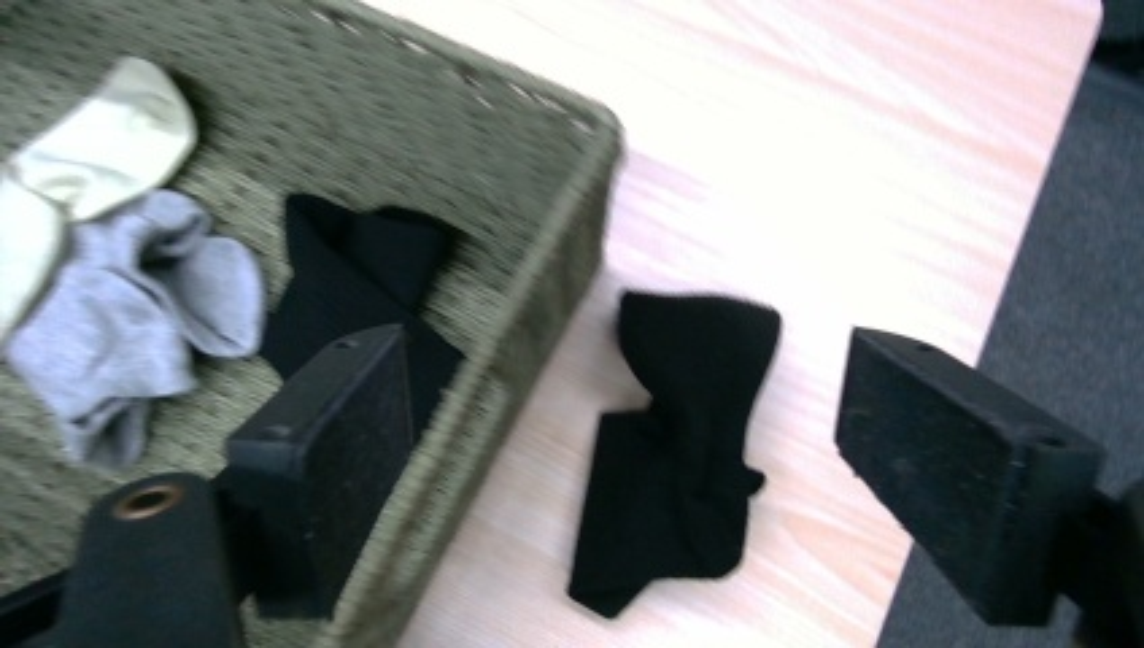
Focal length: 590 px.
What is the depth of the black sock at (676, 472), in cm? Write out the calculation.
Real span ≈ 12.7 cm
Edge pixels: (658, 576), (709, 297)
Span in the image = √((709 − 658)² + (576 − 297)²) = 284 px
Depth = focal length × real span ÷ span in the image = 590 × 12.7 ÷ 284 = 26.4 cm
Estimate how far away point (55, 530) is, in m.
0.28
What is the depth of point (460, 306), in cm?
29.3
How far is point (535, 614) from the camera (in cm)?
26.7
